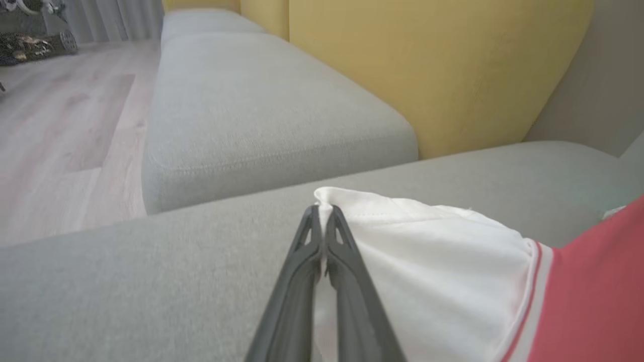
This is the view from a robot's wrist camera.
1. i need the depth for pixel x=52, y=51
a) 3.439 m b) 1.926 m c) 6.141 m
b
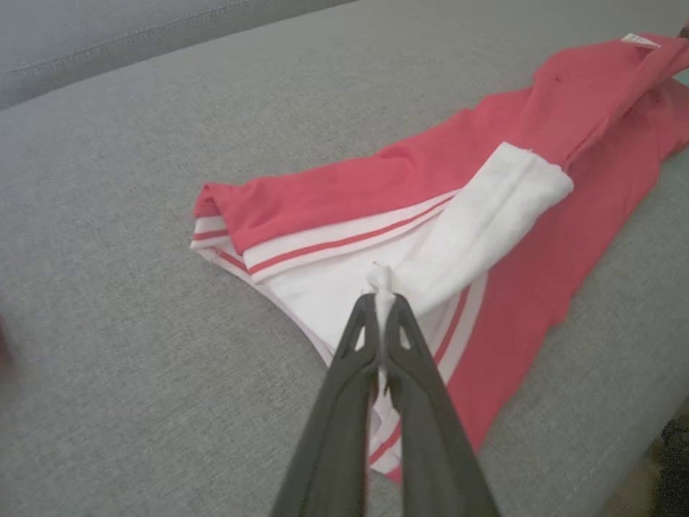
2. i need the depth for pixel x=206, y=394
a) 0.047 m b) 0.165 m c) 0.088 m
b
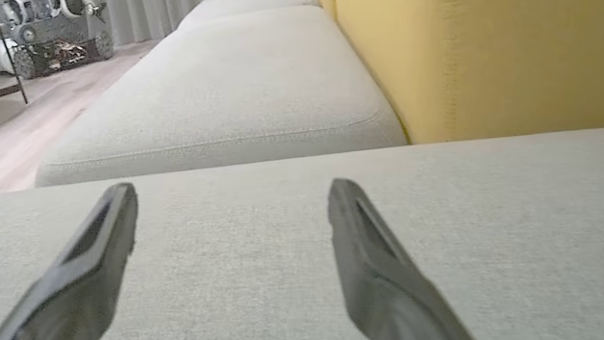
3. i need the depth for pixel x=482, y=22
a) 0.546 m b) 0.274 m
a
